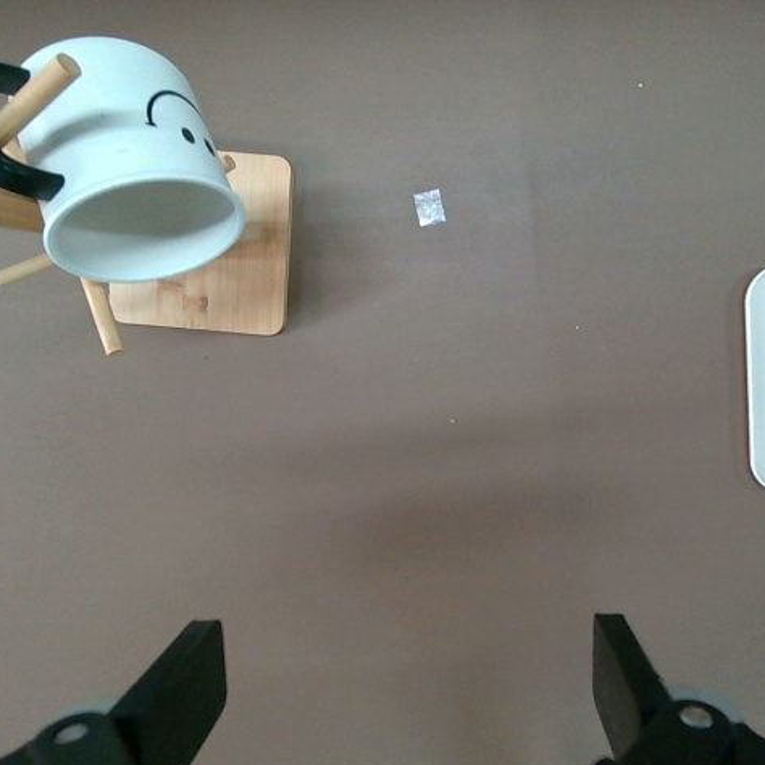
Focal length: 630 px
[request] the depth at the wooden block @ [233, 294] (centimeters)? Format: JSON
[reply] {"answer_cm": 57.1}
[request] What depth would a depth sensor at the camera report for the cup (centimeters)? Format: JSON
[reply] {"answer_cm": 27.7}
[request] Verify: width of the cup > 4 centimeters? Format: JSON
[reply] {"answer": true}
